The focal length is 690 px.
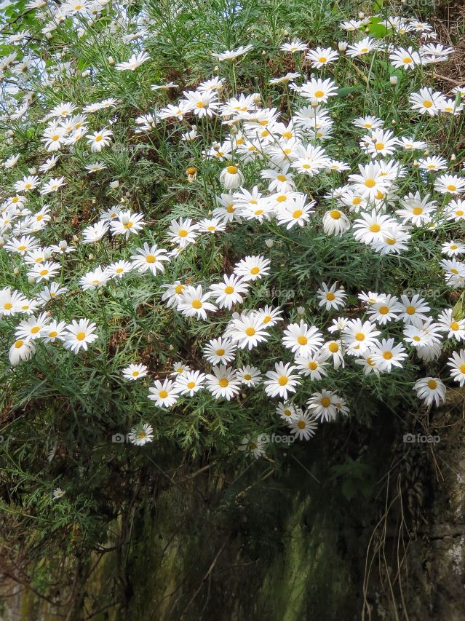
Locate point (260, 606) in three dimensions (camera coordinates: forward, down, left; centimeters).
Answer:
(212, 87, -8)

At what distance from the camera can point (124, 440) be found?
7.27ft

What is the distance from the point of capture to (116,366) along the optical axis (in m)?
2.19

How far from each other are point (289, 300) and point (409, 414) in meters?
0.48

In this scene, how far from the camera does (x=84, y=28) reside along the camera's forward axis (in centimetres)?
321

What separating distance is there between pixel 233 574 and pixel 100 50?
7.13ft

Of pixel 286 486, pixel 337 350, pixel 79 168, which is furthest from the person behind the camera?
pixel 79 168

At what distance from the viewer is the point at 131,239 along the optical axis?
2342 mm

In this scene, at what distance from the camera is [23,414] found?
2429mm

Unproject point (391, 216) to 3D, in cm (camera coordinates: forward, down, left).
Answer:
(197, -27, -46)

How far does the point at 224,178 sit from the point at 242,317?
43 centimetres

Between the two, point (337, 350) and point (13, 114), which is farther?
point (13, 114)

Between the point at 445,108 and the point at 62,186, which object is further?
the point at 62,186

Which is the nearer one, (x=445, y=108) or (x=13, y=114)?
(x=445, y=108)

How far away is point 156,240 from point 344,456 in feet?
3.16

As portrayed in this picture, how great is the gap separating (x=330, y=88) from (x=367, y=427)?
3.54ft

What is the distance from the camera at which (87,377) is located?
2.18 metres

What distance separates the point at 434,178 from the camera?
2.19 m

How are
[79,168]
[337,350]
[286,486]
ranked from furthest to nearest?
[79,168] > [286,486] > [337,350]

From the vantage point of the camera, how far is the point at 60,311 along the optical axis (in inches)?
90.2

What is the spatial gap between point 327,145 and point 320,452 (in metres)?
0.98

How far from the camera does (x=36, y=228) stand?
8.16 ft

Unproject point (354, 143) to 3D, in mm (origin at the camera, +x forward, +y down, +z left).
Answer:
(2315, -577, -421)
